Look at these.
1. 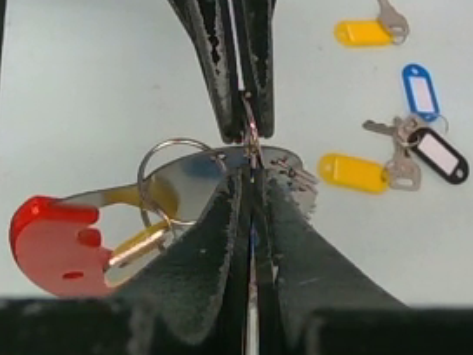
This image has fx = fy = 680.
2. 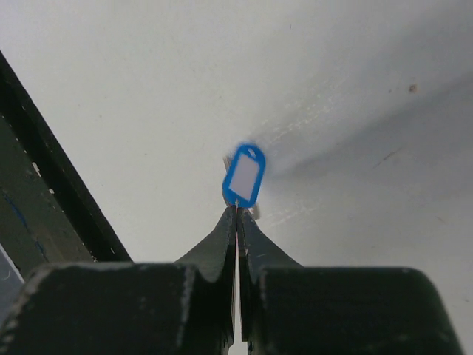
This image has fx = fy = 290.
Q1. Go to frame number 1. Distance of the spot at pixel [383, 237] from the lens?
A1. The depth is 0.435 meters.

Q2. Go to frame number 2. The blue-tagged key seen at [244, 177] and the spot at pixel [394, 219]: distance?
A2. They're about 0.092 meters apart.

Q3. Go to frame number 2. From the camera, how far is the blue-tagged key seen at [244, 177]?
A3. 0.176 meters from the camera.

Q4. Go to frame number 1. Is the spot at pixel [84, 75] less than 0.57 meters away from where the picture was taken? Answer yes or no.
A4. Yes

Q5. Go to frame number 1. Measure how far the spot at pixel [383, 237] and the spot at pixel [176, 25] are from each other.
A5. That's roughly 0.196 meters.

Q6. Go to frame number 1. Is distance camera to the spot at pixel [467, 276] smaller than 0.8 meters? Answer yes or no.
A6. Yes

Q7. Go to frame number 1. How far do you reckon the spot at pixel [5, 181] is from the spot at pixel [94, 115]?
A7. 0.065 meters

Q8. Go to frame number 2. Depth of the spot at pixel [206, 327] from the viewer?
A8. The depth is 0.051 meters.

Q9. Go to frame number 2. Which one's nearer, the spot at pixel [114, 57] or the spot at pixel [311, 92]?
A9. The spot at pixel [311, 92].

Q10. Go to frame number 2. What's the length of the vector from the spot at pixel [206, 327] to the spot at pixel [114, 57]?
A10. That's roughly 0.214 meters.

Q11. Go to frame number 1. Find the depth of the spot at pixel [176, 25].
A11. Roughly 0.459 meters from the viewpoint.

